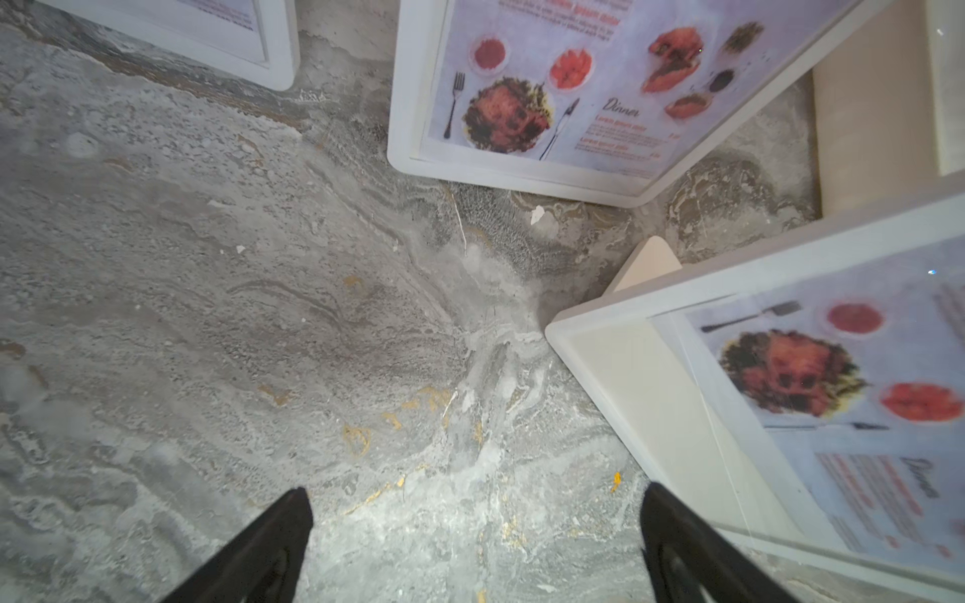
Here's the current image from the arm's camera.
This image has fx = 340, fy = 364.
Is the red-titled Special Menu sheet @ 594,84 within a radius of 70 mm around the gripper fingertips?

No.

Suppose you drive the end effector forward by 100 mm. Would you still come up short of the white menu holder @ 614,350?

No.

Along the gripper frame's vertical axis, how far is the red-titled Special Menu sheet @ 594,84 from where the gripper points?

Up by 102 mm.

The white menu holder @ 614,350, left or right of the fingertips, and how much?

Right by 72 mm.

